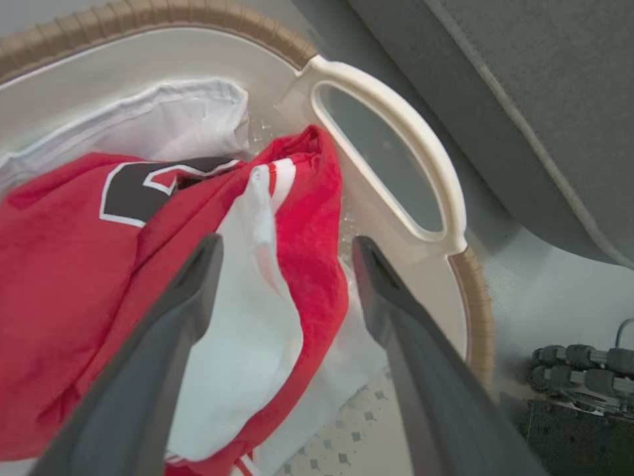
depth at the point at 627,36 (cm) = 19.9
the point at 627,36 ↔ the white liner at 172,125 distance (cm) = 27.7
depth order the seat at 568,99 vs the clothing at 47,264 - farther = seat
